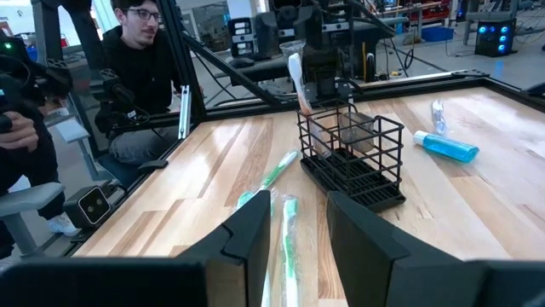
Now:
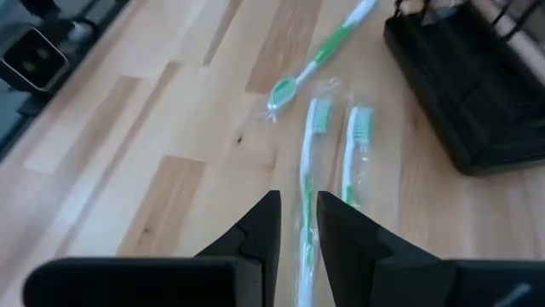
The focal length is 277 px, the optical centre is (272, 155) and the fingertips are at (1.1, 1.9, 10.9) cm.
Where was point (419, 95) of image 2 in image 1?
[322, 190]
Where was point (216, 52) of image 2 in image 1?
[206, 191]
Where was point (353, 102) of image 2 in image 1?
[286, 198]
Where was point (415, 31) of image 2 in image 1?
[313, 162]
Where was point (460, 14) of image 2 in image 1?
[335, 152]
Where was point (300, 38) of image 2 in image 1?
[256, 177]
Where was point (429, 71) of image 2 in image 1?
[324, 177]
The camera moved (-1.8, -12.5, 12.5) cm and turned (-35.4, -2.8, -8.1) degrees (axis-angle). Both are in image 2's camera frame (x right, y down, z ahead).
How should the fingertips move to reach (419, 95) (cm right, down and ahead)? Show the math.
In image 1: (322, 190)
Lens distortion: small
Without the rotation = (322, 190) rotated by (35.4, 2.8, 8.1) degrees = (351, 16)
Disparity in y = 16 - 95 = -79 px
Pixels from centre = 16 - 155 = -139 px
Depth = (focal length × move down - pixels from centre × move ahead) / disparity = (277 × (-12.5) - (-139) × 12.5) / (-79) = (-3462.5 - (-1737.5)) / (-79) = -1725 / (-79) = 21.8 cm
Right of the camera ≈ 11.7 cm
Down from the camera ≈ -4.8 cm
Offset = (right, down, depth) - fingertips = (11.7, -4.8, 21.8) - (1.1, 1.9, 10.9) = (10.6, -6.7, 10.9) cm
Between the fingers? no
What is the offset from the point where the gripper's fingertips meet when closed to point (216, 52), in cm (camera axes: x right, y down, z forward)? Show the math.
In image 1: (206, 191)
Lens distortion: small
Without the rotation = (206, 191) rotated by (35.4, 2.8, 8.1) degrees = (221, -2)
Disparity in y = -2 - 52 = -54 px
Pixels from centre = -2 - 155 = -157 px
Depth = (focal length × move down - pixels from centre × move ahead) / disparity = (277 × (-12.5) - (-157) × 12.5) / (-54) = (-3462.5 - (-1962.5)) / (-54) = -1500 / (-54) = 27.8 cm
Right of the camera = (x - centre x) × depth / focal length = (216 - 272) × 27.8 / 277 = -5.6 cm
Down from the camera = (y - centre y) × depth / focal length = (52 - 155) × 27.8 / 277 = -10.3 cm
Offset = (right, down, depth) - fingertips = (-5.6, -10.3, 27.8) - (1.1, 1.9, 10.9) = (-6.7, -12.2, 16.9) cm
Between the fingers? no
